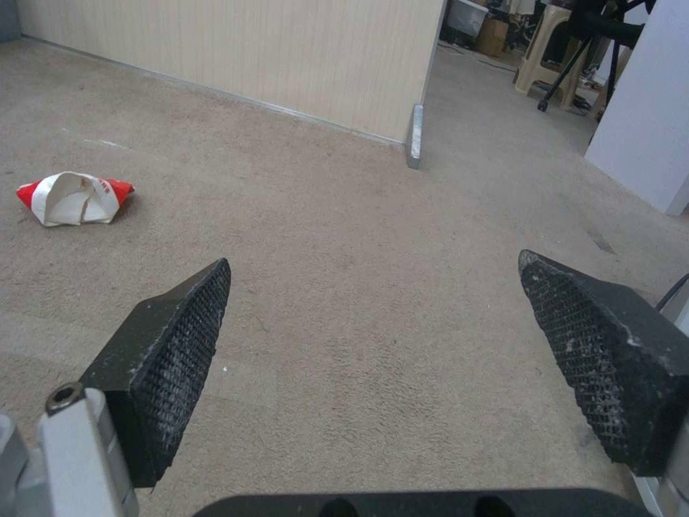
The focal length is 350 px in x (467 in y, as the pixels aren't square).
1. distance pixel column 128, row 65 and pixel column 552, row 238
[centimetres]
136.8
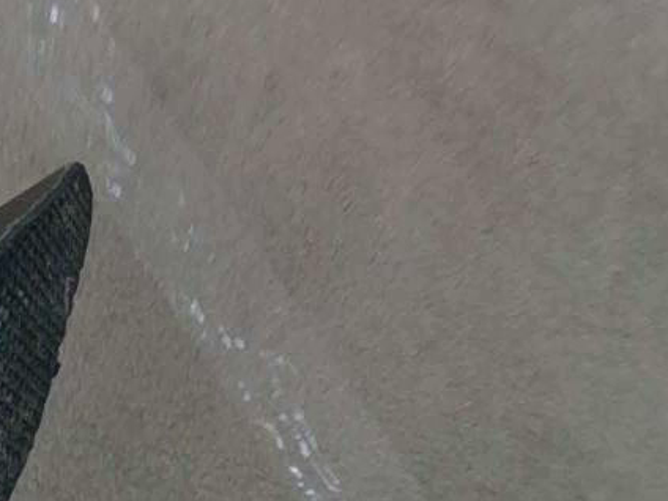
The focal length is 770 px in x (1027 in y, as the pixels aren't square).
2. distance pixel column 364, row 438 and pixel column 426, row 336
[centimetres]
5.4
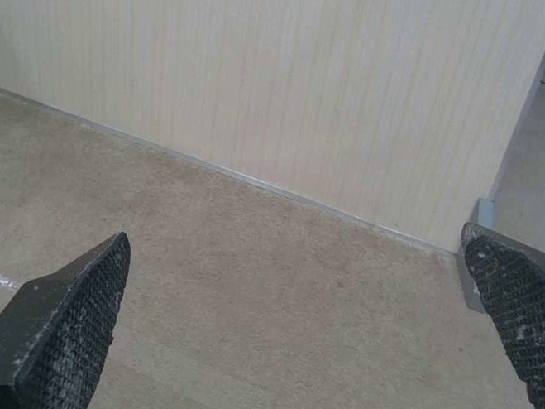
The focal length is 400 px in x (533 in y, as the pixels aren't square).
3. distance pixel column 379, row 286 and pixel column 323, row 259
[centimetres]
10.9
